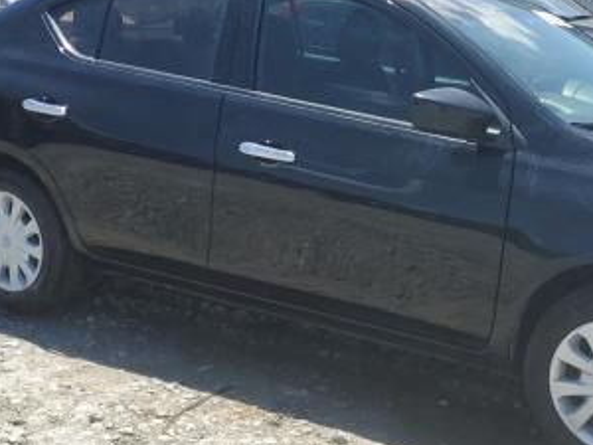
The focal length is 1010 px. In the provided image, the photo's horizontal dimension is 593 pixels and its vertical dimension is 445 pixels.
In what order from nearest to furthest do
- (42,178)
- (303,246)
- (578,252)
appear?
1. (578,252)
2. (303,246)
3. (42,178)

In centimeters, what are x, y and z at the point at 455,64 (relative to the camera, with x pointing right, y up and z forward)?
(59, 59, 368)

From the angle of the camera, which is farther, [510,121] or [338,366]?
[338,366]

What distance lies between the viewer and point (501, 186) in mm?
3465

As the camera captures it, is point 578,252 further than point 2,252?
No

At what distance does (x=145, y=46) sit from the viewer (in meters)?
4.44

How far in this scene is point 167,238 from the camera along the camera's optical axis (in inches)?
170

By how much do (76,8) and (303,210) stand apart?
1.59m

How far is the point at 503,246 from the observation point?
11.4ft

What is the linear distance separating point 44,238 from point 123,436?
1306 mm

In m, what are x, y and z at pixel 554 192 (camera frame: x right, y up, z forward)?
(0.88, 0.10, 3.38)

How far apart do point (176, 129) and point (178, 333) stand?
1.06m

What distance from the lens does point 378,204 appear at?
370 centimetres

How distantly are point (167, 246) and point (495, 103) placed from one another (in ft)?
5.14

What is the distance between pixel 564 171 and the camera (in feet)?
11.2

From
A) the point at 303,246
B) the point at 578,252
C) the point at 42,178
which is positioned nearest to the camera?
the point at 578,252

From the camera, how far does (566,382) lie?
343 centimetres

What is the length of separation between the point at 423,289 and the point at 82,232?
1706 millimetres

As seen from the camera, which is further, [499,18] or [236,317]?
[236,317]

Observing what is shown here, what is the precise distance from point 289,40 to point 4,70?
4.85 feet

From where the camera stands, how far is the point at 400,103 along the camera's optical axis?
376cm

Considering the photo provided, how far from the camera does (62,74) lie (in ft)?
15.1

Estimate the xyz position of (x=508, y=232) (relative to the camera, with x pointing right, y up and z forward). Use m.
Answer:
(0.74, -0.03, 3.45)
